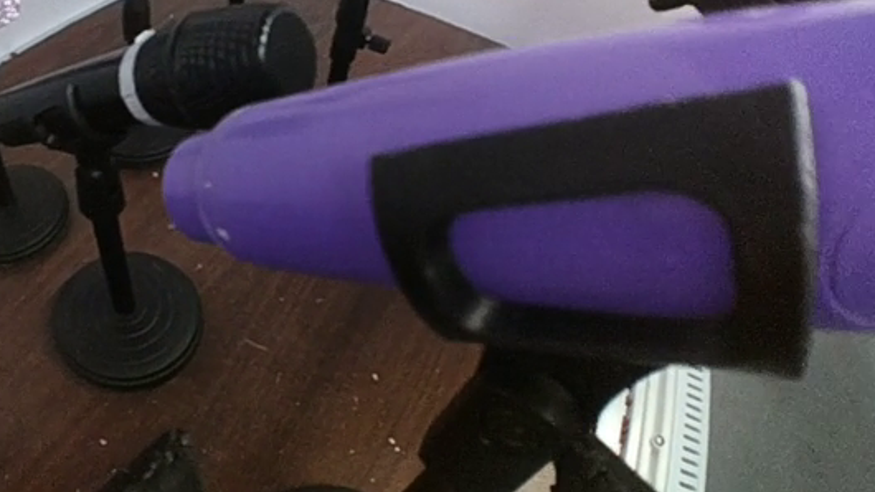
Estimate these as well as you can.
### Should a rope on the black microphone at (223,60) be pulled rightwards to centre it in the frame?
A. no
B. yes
B

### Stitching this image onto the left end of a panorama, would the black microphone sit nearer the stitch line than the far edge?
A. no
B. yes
A

